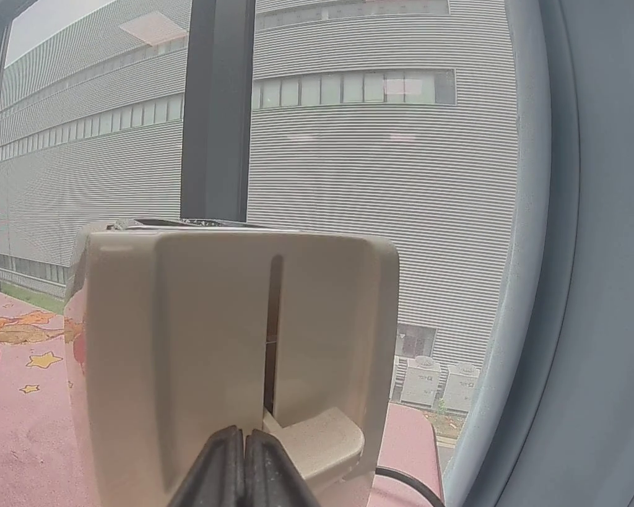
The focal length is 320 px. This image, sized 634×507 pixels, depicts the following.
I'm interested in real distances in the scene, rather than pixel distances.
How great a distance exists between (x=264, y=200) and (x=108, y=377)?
63.9 centimetres

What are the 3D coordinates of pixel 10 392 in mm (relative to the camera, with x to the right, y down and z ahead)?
(-275, 129, 195)

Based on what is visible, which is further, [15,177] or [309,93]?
[15,177]

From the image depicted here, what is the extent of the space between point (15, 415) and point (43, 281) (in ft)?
3.755

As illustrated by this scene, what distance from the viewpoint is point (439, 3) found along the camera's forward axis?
561 millimetres

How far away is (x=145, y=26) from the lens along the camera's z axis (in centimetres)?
75.2

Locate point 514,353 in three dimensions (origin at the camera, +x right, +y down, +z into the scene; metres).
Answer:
(0.272, 0.129, 0.404)

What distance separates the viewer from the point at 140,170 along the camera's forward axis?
0.792m

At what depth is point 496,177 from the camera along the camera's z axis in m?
0.570

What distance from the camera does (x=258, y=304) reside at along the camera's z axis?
0.092 meters

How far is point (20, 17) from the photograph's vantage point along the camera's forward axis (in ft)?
3.062

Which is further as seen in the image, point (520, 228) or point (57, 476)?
point (520, 228)

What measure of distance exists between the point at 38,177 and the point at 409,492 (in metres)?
1.427

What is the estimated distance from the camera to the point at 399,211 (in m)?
0.624

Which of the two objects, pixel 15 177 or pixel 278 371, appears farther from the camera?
pixel 15 177

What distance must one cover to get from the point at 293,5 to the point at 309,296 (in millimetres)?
785

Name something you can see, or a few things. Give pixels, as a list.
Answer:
- side lever [324, 439]

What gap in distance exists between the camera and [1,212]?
1.043 metres
